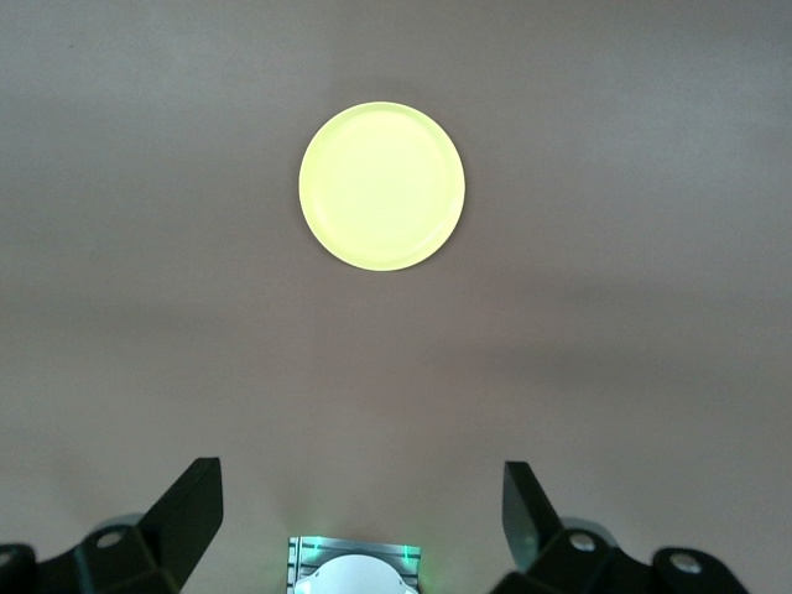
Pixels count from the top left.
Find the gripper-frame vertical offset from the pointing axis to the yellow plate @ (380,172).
up 15.8 centimeters
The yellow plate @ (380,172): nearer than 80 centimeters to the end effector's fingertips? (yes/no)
yes
